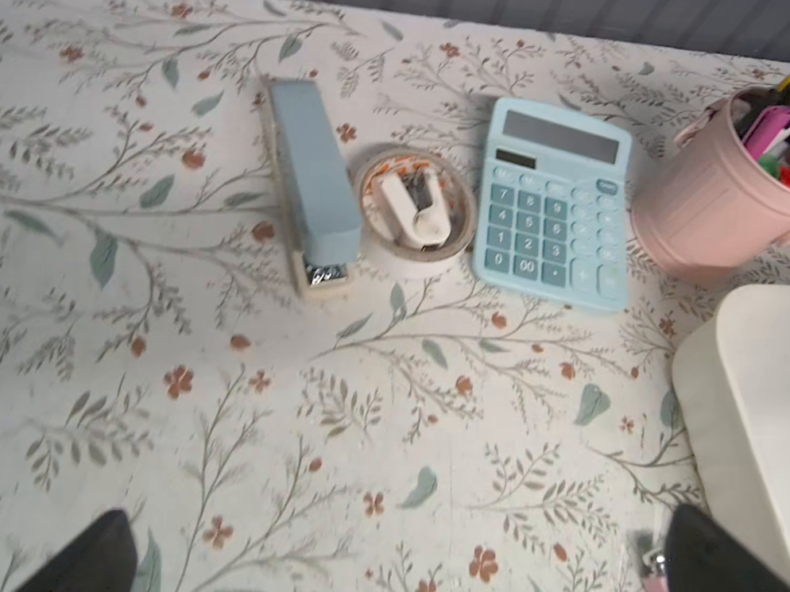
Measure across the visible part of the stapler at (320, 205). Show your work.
Real size: about 13.9 cm
Edge pixels: (300, 81), (335, 293)
Size in the image = sqrt((335 - 300)^2 + (293 - 81)^2) = 215 px
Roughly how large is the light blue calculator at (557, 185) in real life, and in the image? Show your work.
Real size: about 14.6 cm
Edge pixels: (548, 298), (564, 109)
Size in the image = sqrt((564 - 548)^2 + (298 - 109)^2) = 190 px
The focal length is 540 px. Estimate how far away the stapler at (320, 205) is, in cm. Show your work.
Depth = focal length * real size / size in the image = 540 * 13.9 / 215 = 34.9 cm
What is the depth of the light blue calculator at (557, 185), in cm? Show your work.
Depth = focal length * real size / size in the image = 540 * 14.6 / 190 = 41.5 cm
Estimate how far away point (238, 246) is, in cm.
35.6
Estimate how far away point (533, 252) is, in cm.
38.6
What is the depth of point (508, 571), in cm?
29.6
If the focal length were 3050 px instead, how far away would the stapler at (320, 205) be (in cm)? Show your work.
Depth = focal length * real size / size in the image = 3050 * 13.9 / 215 = 197.2 cm
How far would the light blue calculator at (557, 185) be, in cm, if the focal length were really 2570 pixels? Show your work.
Depth = focal length * real size / size in the image = 2570 * 14.6 / 190 = 197.5 cm
